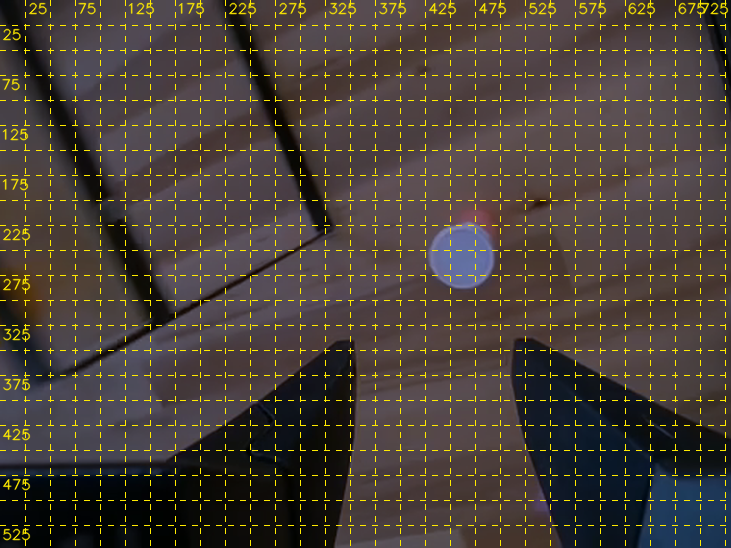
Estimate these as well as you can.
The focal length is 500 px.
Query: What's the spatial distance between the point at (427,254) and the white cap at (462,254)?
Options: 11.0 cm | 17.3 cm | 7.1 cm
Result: 7.1 cm
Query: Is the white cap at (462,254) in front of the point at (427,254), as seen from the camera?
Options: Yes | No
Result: Yes
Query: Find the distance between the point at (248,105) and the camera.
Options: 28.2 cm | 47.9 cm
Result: 28.2 cm
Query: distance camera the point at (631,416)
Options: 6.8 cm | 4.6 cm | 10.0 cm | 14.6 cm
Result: 6.8 cm
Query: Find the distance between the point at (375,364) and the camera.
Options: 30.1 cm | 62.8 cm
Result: 30.1 cm
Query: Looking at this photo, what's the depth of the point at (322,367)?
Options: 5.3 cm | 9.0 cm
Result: 9.0 cm
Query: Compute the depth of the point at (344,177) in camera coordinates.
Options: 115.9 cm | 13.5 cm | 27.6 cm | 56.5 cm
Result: 27.6 cm
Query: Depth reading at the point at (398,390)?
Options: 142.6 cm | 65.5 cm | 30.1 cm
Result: 30.1 cm
